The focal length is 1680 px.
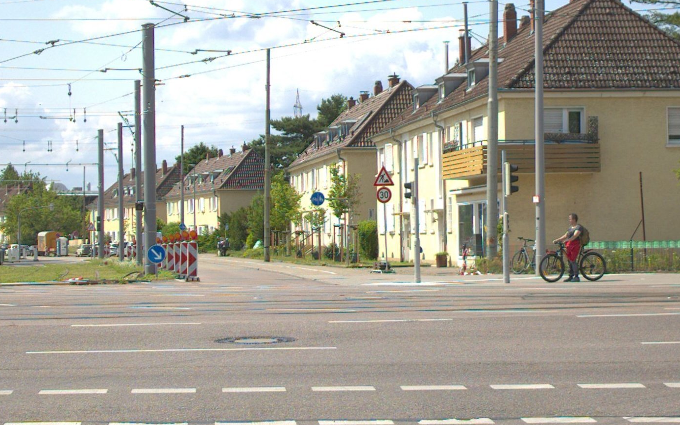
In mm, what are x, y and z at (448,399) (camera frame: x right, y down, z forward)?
(819, 1403, 12691)

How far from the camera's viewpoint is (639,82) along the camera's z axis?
59800 millimetres

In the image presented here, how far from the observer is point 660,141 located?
59.9 m

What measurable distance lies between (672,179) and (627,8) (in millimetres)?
6859

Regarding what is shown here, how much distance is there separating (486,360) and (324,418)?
3.78m

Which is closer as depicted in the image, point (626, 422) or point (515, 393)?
point (626, 422)

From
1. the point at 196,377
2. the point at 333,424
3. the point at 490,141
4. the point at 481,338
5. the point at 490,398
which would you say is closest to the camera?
the point at 333,424

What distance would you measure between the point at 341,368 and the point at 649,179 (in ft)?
152

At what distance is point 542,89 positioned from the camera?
59.0 meters

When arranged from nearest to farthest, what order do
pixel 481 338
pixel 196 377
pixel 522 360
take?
pixel 196 377 < pixel 522 360 < pixel 481 338

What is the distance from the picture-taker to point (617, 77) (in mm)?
59861

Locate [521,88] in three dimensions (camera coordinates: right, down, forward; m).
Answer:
(6.34, -4.31, 58.83)

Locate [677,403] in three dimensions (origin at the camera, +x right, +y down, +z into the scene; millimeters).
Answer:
(2521, 1420, 12575)

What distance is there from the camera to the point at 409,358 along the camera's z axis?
15357 millimetres

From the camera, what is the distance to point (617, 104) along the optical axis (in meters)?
59.7

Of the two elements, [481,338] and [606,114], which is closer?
[481,338]

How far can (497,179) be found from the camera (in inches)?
2469

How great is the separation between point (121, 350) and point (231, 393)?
3.52 meters

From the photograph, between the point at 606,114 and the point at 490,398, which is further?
the point at 606,114

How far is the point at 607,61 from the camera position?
60370 mm

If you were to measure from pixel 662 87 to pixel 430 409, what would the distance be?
4906 cm

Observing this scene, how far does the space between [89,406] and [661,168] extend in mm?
49460

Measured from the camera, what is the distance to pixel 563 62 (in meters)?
60.3
